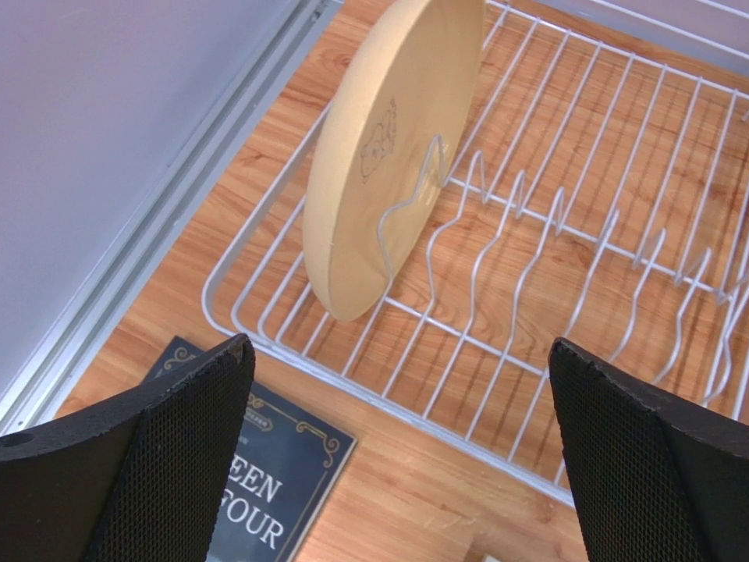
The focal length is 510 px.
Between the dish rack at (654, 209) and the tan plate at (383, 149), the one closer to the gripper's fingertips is the tan plate.
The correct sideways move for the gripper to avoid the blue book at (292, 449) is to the right.
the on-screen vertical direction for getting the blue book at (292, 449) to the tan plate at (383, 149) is up
